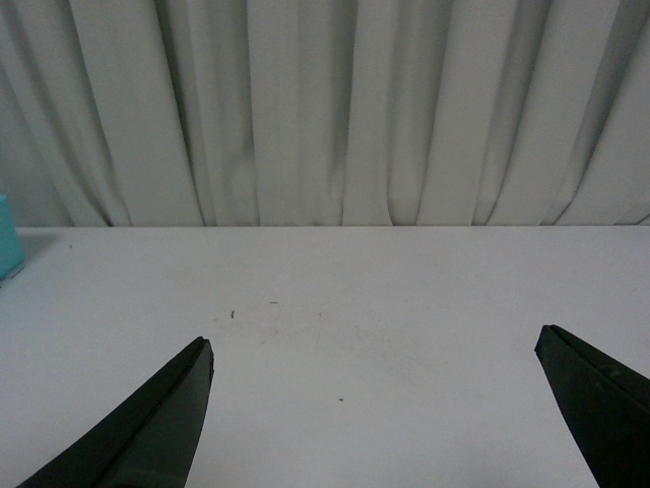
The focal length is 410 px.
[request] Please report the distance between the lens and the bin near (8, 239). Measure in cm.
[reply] 55.0 cm
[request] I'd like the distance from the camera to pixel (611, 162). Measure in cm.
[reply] 59.2 cm
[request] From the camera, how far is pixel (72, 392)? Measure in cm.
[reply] 39.5 cm
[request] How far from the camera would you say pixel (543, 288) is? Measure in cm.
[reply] 55.3 cm
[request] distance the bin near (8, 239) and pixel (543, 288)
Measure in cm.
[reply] 73.9 cm
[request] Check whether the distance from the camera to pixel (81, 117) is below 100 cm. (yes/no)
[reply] yes
